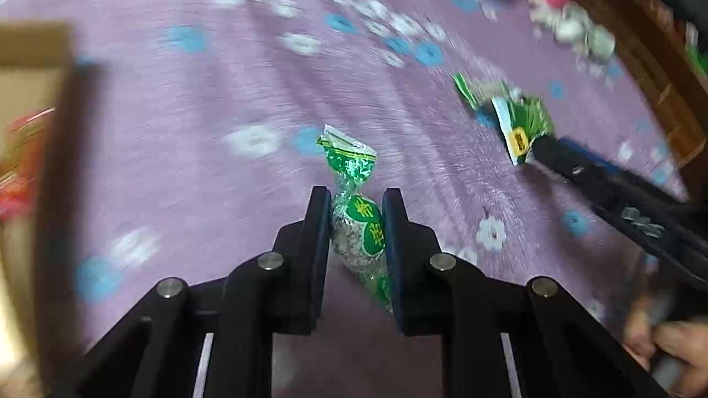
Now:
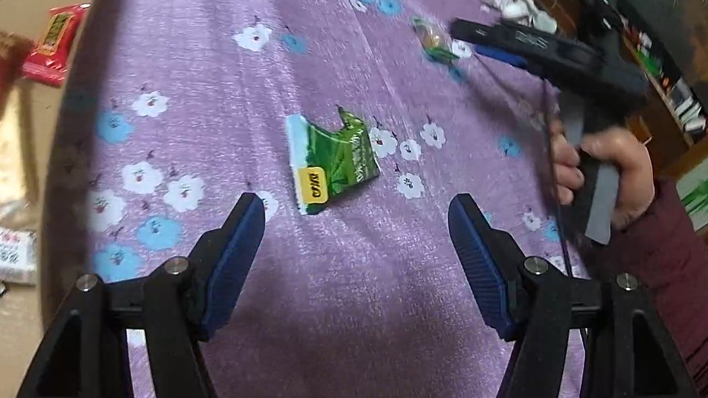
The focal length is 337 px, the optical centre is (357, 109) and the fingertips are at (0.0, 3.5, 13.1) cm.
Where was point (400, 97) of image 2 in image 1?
[453, 190]
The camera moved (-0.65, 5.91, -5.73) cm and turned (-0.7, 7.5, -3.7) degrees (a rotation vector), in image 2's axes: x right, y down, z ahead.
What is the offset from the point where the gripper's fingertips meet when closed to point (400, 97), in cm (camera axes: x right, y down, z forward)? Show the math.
Same point in image 1: (453, 190)
Lens distortion: small
With the camera's turn undone = (453, 190) rotated by (0.7, -7.5, 3.7) degrees = (402, 188)
Parallax in y = 188 - 97 = 91 px
Pixels from centre = 188 - 109 = 79 px
Depth = (focal length × move down - pixels from centre × move ahead) / parallax = (337 × 5.91 - 79 × (-5.73)) / 91 = (1991.67 - (-452.67)) / 91 = 2444.34 / 91 = 26.9 cm
Right of the camera = (x - centre x) × depth / focal length = (400 - 357) × 26.9 / 337 = 3.4 cm
Down from the camera = (y - centre y) × depth / focal length = (97 - 109) × 26.9 / 337 = -1.0 cm
From the fingertips = (right, down, depth) - fingertips = (3.4, -1.0, 26.9) - (0.0, 3.5, 13.1) = (3.4, -4.5, 13.8) cm
Would closing now pinch that exact spot? no
